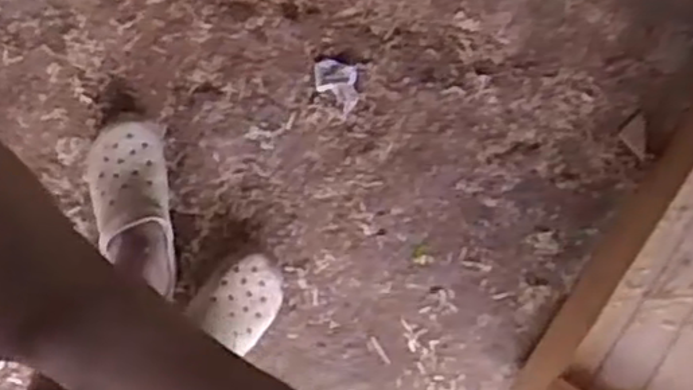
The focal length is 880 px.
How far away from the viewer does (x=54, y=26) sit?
3.874ft

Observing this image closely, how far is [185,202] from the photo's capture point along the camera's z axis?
4.109ft

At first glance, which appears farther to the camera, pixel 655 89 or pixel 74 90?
pixel 655 89

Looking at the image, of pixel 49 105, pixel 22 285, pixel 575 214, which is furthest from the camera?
pixel 575 214

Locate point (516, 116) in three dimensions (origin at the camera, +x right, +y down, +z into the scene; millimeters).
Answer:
(246, -117, 1319)

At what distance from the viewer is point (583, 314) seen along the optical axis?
50.55 inches

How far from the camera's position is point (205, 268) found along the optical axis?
1.269 meters

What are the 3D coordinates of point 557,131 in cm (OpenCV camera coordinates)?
(30.7, -9.5, 132.7)

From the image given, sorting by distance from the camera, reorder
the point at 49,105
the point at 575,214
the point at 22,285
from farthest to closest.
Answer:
the point at 575,214
the point at 49,105
the point at 22,285

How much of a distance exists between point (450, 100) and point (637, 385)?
0.471 metres

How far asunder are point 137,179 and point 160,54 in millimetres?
184

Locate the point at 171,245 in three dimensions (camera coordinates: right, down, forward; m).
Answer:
(-0.242, 0.070, 1.200)

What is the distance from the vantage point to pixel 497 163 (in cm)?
131.7

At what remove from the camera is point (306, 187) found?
1271 millimetres

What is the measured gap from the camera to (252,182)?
125.7cm

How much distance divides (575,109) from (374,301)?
407mm

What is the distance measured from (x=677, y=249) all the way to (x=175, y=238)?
69.8 cm

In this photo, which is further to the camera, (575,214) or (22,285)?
(575,214)

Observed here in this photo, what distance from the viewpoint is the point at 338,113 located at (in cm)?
127.5

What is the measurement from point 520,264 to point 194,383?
105.1 cm

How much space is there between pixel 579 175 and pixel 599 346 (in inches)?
9.67

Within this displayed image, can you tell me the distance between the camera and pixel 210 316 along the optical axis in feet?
3.974

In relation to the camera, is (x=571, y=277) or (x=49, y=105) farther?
(x=571, y=277)
